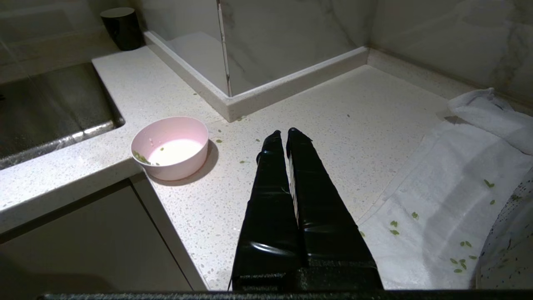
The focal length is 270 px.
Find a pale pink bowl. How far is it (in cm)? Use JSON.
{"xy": [171, 141], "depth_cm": 48.1}
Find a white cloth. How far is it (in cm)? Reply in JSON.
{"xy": [439, 190], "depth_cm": 38.9}
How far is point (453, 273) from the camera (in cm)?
30.3
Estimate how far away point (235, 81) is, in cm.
49.9
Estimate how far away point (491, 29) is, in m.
0.484
